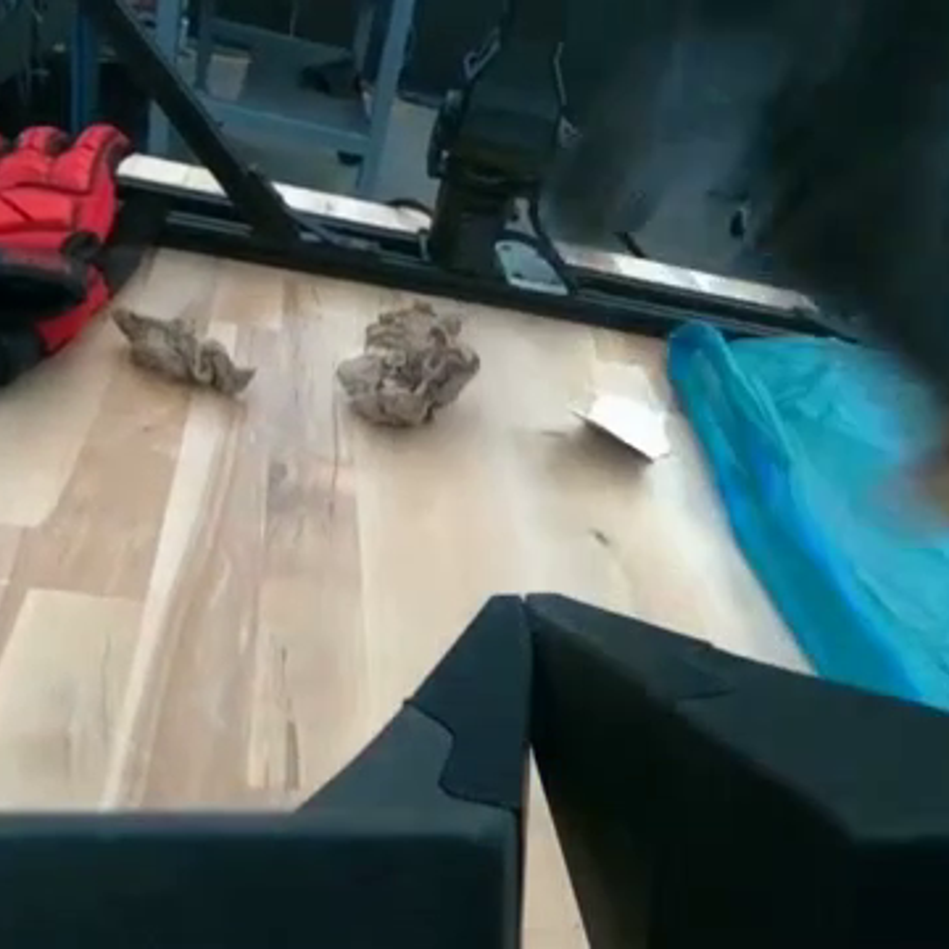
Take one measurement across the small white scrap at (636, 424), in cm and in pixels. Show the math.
Actual span ≈ 6.0 cm
Edge pixels: (591, 399), (671, 445)
Apparent span = √((671 − 591)² + (445 − 399)²) = 92 px
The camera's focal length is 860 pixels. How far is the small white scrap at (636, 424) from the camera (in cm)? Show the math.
Distance = focal length × actual span ÷ apparent span = 860 × 6.0 ÷ 92 = 56.1 cm
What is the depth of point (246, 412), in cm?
46.3
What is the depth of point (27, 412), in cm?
41.4
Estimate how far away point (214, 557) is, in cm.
36.8
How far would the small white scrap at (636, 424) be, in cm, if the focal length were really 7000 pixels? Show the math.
Distance = focal length × actual span ÷ apparent span = 7000 × 6.0 ÷ 92 = 456.5 cm
